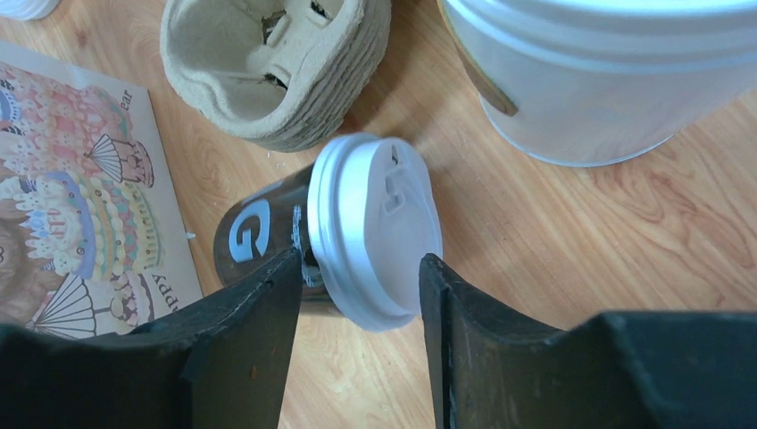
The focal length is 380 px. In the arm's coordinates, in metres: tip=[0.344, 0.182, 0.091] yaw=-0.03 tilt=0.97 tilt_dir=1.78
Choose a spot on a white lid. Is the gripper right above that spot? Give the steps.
White lid: at (374, 228)
Going straight down, the gripper lands at: (359, 258)
Error right in the picture ≈ 0.010 m
Error up in the picture ≈ 0.011 m
Picture right, in the arm's axes = (cos(yaw), sin(yaw)) = (cos(-0.03), sin(-0.03)) = (1.000, -0.030)
Picture up, in the arm's axes = (-sin(yaw), cos(yaw)) = (0.030, 1.000)
Move = error right × picture right + error up × picture up = 0.010 × (1.000, -0.030) + 0.011 × (0.030, 1.000) = (0.010, 0.011) m
New position = tip + move = (0.344, 0.182) + (0.010, 0.011) = (0.354, 0.193) m
Length of the move = √(0.010² + 0.011²) = 0.015 m
Lined up (within 0.02 m)? 0.015 < 0.02, so yes
